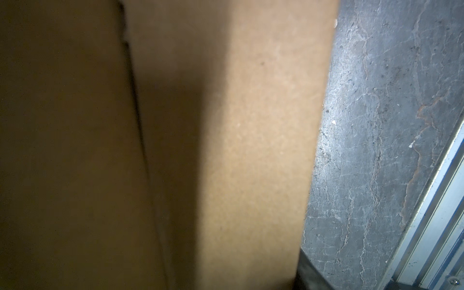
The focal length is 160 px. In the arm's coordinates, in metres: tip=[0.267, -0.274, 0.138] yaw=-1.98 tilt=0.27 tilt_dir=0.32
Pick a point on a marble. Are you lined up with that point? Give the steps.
Marble: pixel (394, 105)
Where the gripper would land: (247, 150)
Offset right in the picture ≈ 0.163 m
Offset up in the picture ≈ 0.058 m
Picture right, in the arm's axes = (cos(yaw), sin(yaw)) = (cos(-1.98), sin(-1.98)) = (-0.398, -0.917)
Picture up, in the arm's axes = (-sin(yaw), cos(yaw)) = (0.917, -0.398)
Move = offset right · picture right + offset up · picture up = 0.163 · (-0.398, -0.917) + 0.058 · (0.917, -0.398) = (-0.012, -0.173) m
Goal = tip + move = (0.267, -0.274) + (-0.012, -0.173) = (0.255, -0.447) m
Length of the move = √((-0.012)² + (-0.173)²) = 0.173 m
Lined up (within 0.02 m)? 0.173 ≥ 0.02, so no
